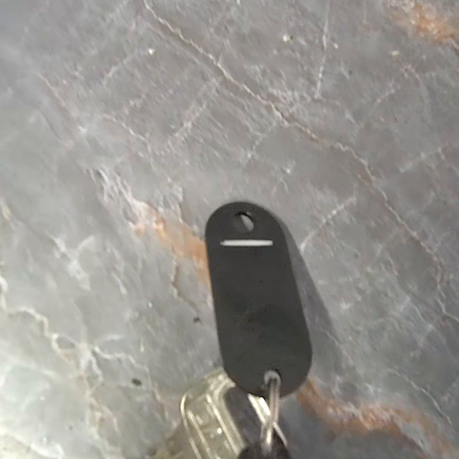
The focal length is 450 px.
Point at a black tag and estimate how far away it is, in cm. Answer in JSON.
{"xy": [246, 344], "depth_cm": 11.0}
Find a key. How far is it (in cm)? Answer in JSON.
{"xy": [197, 453], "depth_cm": 11.4}
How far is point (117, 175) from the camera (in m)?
0.12
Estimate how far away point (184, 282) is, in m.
0.12
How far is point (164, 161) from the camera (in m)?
0.12
